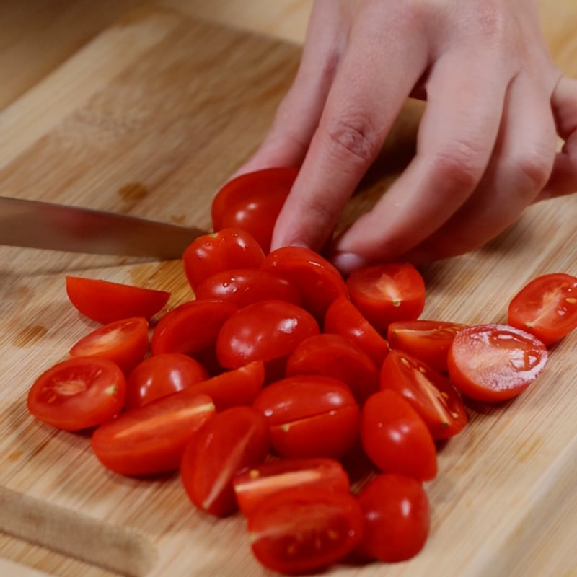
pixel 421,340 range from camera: 17.5 in.
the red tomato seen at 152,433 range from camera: 16.3 in.
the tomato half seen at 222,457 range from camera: 15.9 in.
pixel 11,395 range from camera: 17.8 in.
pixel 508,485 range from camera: 16.3 in.
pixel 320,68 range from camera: 20.7 in.
